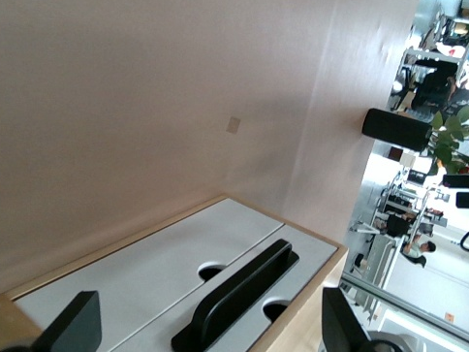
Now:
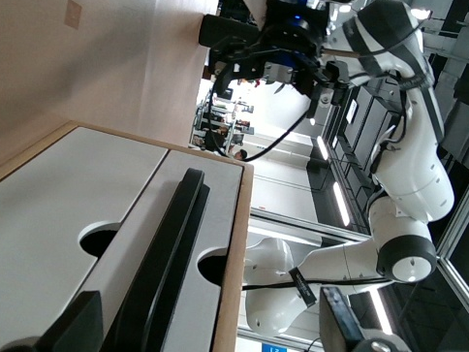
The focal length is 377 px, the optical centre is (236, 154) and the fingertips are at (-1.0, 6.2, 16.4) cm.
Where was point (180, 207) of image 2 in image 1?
[258, 262]
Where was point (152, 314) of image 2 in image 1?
[211, 315]
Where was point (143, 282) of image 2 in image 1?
[213, 295]
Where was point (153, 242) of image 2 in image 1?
[231, 277]
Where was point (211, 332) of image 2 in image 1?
[251, 344]
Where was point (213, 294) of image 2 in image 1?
[264, 325]
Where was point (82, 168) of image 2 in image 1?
[220, 226]
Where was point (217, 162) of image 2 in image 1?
[318, 240]
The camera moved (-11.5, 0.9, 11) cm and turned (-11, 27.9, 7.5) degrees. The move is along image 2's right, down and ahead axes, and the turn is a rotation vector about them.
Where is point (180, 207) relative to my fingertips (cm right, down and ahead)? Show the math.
In image 1: (258, 262)
Lens distortion: small
With the camera's turn undone = (258, 262) rotated by (11, -27.9, -7.5) degrees = (77, 200)
Shift in x = 77 - 180 = -103 px
Pixels from centre = 77 - 236 = -159 px
Depth = (focal length × move right - pixels from centre × move ahead) / shift = (377 × (-11.5) - (-159) × 11) / (-103) = (-4335.5 - (-1749)) / (-103) = -2586.5 / (-103) = 25.1 cm
Right of the camera = (x - centre x) × depth / focal length = (180 - 236) × 25.1 / 377 = -3.7 cm
Down from the camera = (y - centre y) × depth / focal length = (207 - 154) × 25.1 / 377 = 3.5 cm
From the fingertips = (right, down, depth) - fingertips = (-3.7, 3.5, 25.1) - (-1.0, 6.2, 16.4) = (-2.7, -2.7, 8.7) cm
Between the fingers? no
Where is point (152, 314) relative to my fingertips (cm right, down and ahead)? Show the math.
In image 1: (211, 315)
Lens distortion: small
With the camera's turn undone = (211, 315) rotated by (11, -27.9, -7.5) degrees = (33, 266)
Shift in x = 33 - 152 = -119 px
Pixels from centre = 33 - 236 = -203 px
Depth = (focal length × move right - pixels from centre × move ahead) / shift = (377 × (-11.5) - (-203) × 11) / (-119) = (-4335.5 - (-2233)) / (-119) = -2102.5 / (-119) = 17.7 cm
Right of the camera = (x - centre x) × depth / focal length = (152 - 236) × 17.7 / 377 = -3.9 cm
Down from the camera = (y - centre y) × depth / focal length = (314 - 154) × 17.7 / 377 = 7.5 cm
From the fingertips = (right, down, depth) - fingertips = (-3.9, 7.5, 17.7) - (-1.0, 6.2, 16.4) = (-2.9, 1.3, 1.3) cm
Between the fingers? maybe
